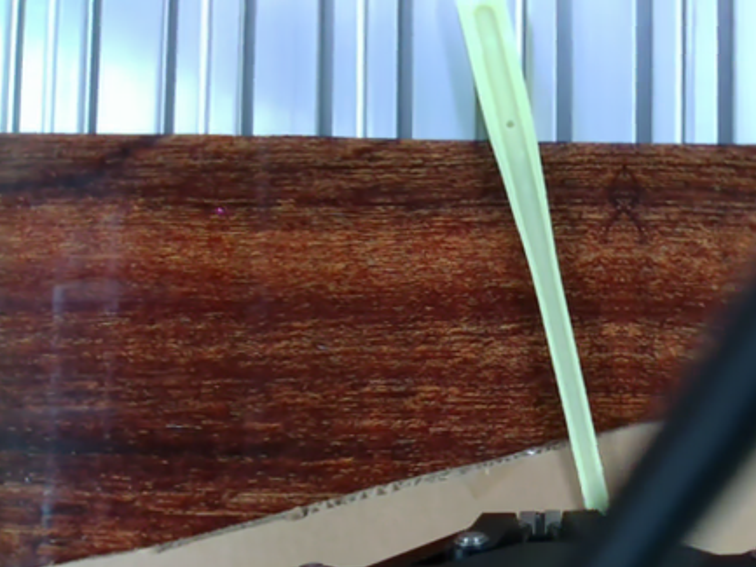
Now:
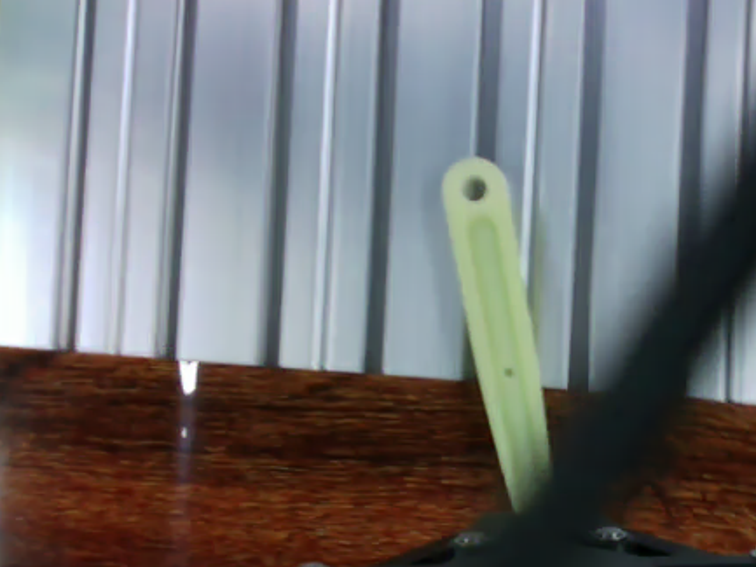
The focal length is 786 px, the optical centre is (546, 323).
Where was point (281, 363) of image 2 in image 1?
[333, 133]
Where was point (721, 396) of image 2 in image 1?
[678, 140]
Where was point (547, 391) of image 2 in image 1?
[541, 144]
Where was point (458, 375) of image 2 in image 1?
[471, 133]
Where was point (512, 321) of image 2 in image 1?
[511, 86]
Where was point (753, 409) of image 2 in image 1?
[702, 147]
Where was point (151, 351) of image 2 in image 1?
[232, 130]
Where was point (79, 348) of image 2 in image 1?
[176, 131]
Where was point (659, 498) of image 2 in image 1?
[633, 221]
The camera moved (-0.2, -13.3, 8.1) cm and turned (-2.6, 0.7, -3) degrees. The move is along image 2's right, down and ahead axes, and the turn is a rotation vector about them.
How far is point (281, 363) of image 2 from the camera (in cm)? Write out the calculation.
In image 1: (333, 133)
Lens distortion: small
Without the rotation = (333, 133) rotated by (2.6, -0.7, 3) degrees = (331, 83)
Shift in y = 83 − 363 = -280 px
Pixels from centre = 83 − 323 = -240 px
Depth = (focal length × move down − pixels from centre × move ahead) ÷ shift = (786 × (-13.3) − (-240) × 8.1) ÷ (-280) = (-10453.8 − (-1944)) ÷ (-280) = -8509.8 ÷ (-280) = 30.4 cm
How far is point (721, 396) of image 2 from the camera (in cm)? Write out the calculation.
In image 1: (678, 140)
Lens distortion: small
Without the rotation = (678, 140) rotated by (2.6, -0.7, 3) degrees = (680, 109)
Shift in y = 109 − 396 = -287 px
Pixels from centre = 109 − 323 = -214 px
Depth = (focal length × move down − pixels from centre × move ahead) ÷ shift = (786 × (-13.3) − (-214) × 8.1) ÷ (-287) = (-10453.8 − (-1733.4)) ÷ (-287) = -8720.4 ÷ (-287) = 30.4 cm
